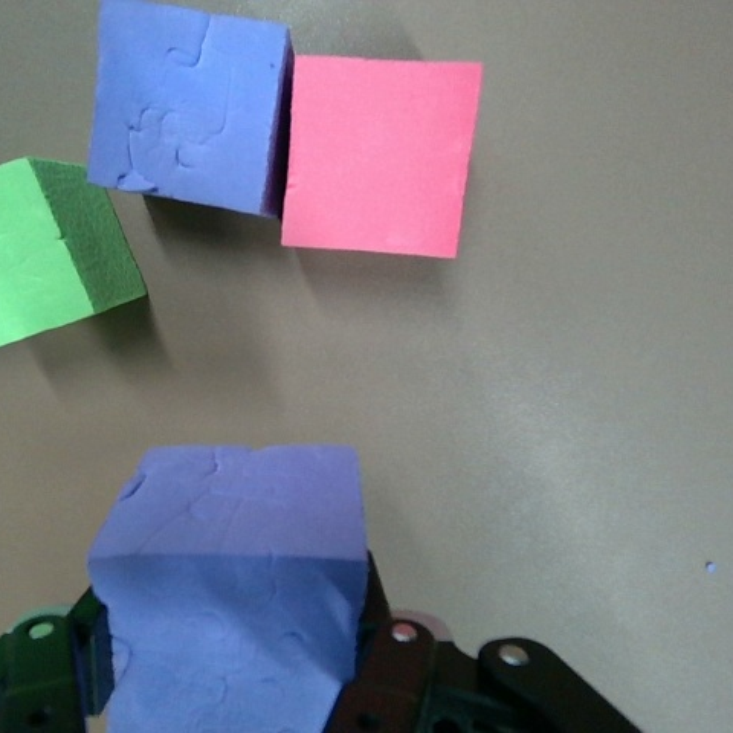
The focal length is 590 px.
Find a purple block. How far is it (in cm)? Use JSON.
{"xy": [231, 548], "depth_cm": 12.0}
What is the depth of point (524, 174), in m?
0.24
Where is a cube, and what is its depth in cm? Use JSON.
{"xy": [379, 129], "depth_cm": 19.0}
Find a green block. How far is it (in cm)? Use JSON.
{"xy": [17, 248], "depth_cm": 21.1}
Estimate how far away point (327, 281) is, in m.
0.26
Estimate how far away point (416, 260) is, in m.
0.26
